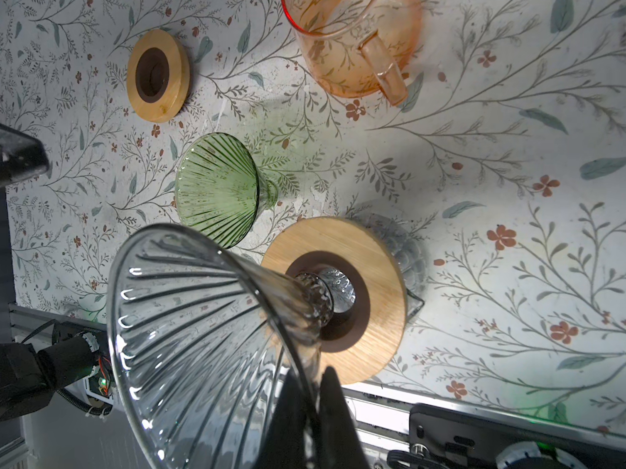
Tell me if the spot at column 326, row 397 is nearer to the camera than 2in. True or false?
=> false
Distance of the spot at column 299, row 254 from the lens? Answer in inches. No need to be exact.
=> roughly 7in
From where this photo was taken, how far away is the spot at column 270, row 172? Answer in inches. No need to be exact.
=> roughly 12in
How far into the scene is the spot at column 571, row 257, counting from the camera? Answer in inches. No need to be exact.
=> roughly 8in
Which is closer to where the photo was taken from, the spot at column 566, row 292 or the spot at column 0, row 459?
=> the spot at column 566, row 292
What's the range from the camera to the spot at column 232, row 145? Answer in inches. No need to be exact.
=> roughly 10in
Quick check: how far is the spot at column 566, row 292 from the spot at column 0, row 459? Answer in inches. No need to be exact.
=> roughly 40in
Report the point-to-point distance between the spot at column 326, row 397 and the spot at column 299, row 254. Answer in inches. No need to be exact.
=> roughly 4in
